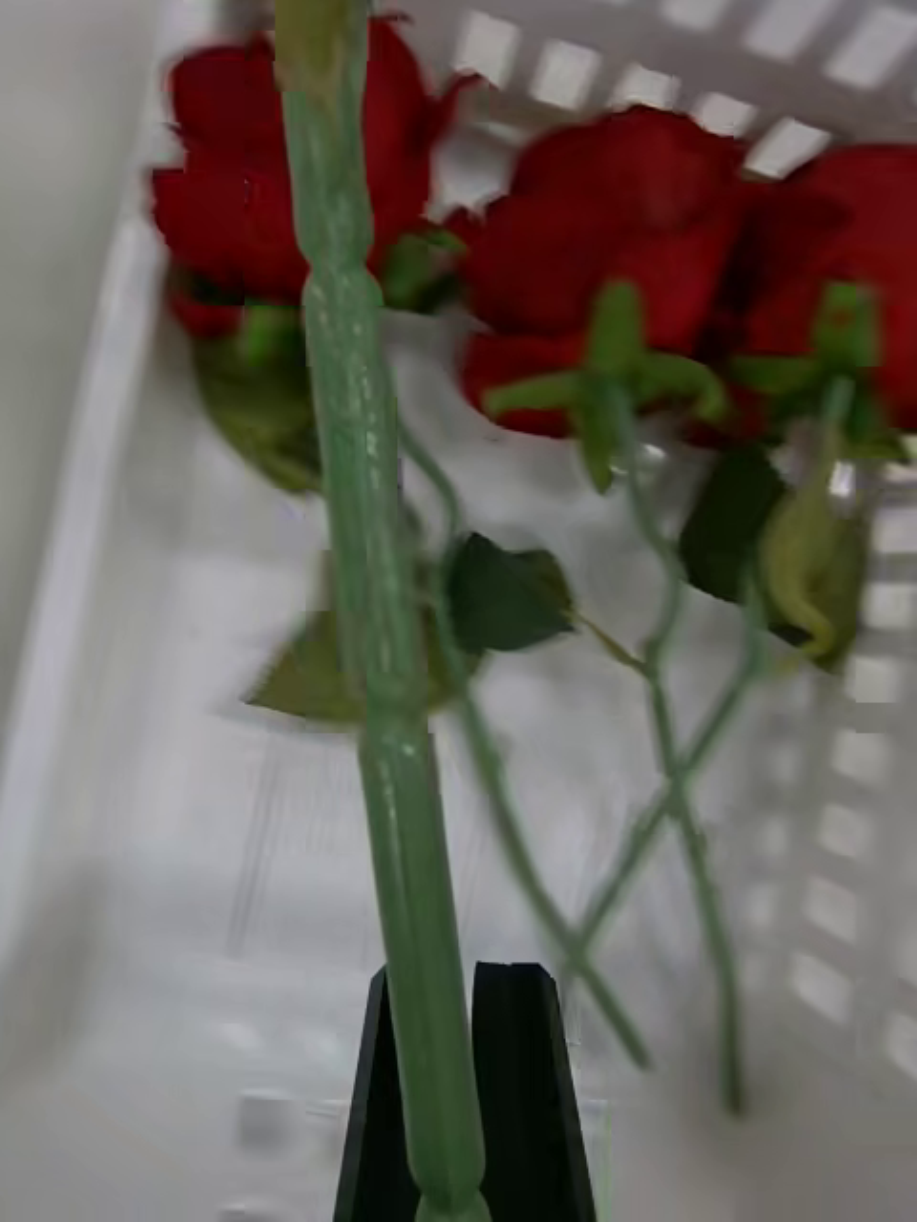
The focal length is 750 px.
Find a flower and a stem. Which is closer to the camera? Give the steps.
Flower: pixel (667, 205), depth ≈ 17.7 cm
Stem: pixel (488, 766), depth ≈ 23.6 cm
Depths: 17.7 < 23.6
Closer: flower
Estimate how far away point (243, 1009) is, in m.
0.23
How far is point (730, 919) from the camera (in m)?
0.25
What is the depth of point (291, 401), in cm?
22.3
